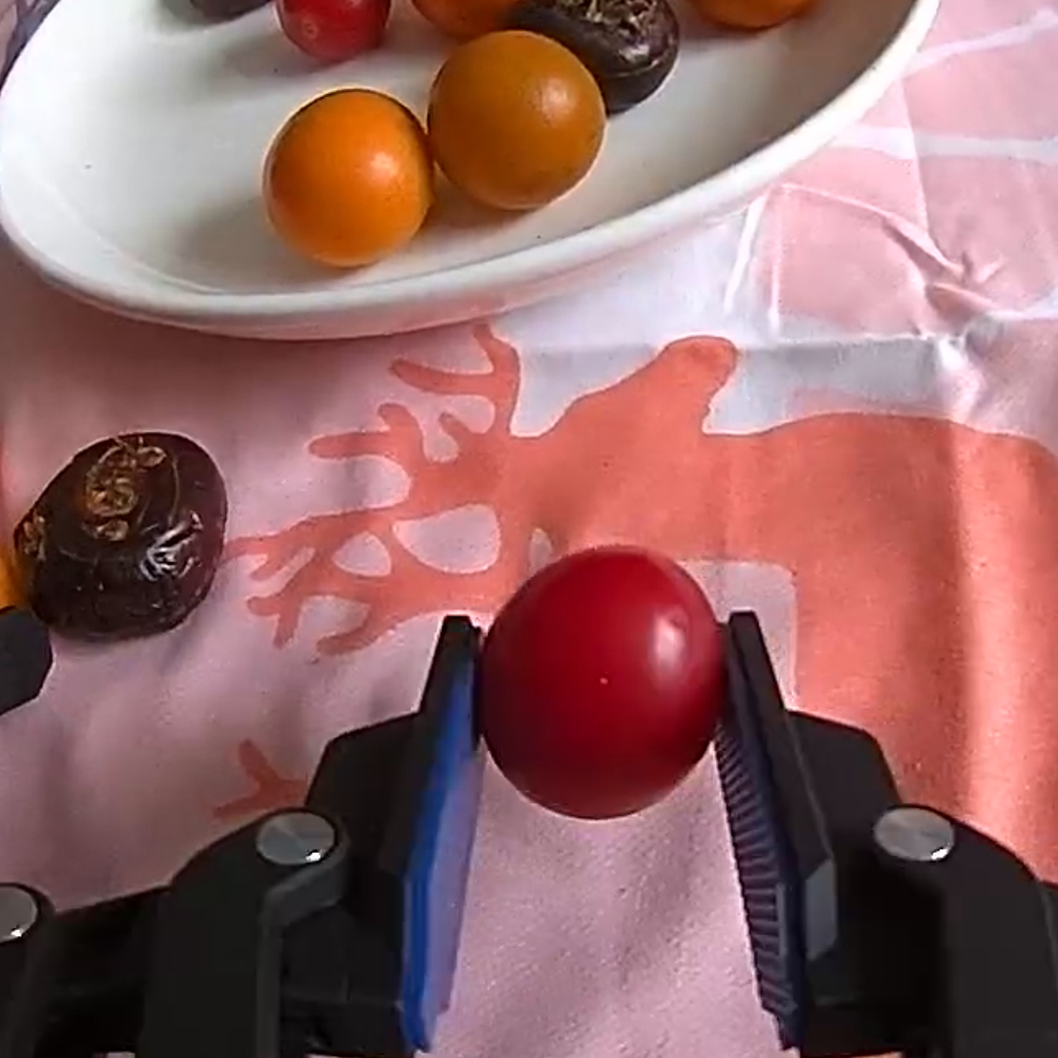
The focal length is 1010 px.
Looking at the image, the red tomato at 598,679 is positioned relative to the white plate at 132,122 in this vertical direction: down.
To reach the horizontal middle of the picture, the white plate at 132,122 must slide right.
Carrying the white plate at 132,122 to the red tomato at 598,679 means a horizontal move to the right in the frame.
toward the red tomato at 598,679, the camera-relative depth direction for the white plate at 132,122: closer
